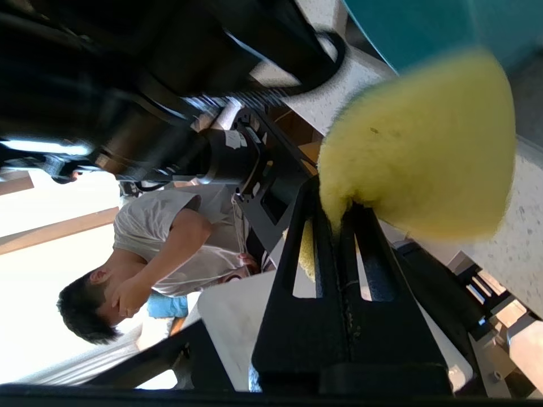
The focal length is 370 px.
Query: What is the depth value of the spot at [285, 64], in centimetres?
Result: 15.5 cm
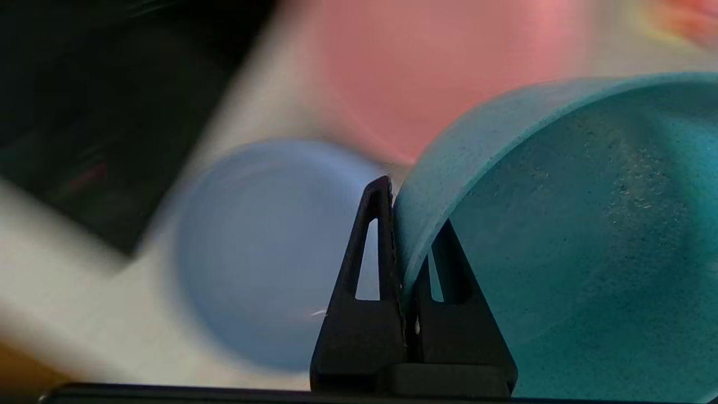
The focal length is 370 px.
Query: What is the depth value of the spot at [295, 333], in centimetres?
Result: 32.6 cm
